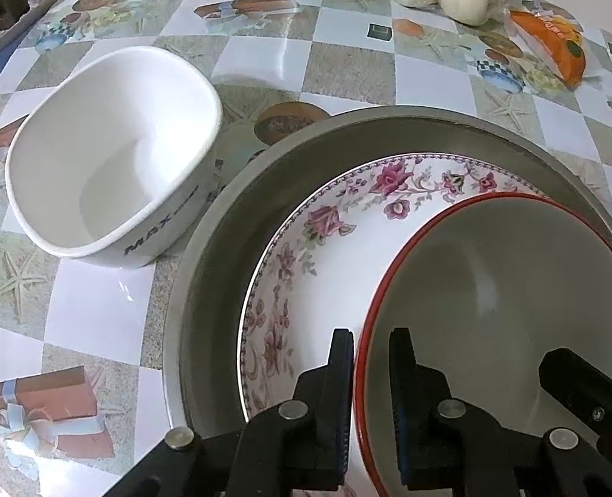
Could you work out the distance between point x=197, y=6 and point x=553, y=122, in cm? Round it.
34 centimeters
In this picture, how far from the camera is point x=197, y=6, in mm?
It's 273 millimeters away.
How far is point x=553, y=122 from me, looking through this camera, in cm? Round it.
Depth: 25 centimeters.
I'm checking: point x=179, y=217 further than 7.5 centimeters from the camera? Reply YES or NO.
YES
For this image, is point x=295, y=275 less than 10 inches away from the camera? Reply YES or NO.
YES
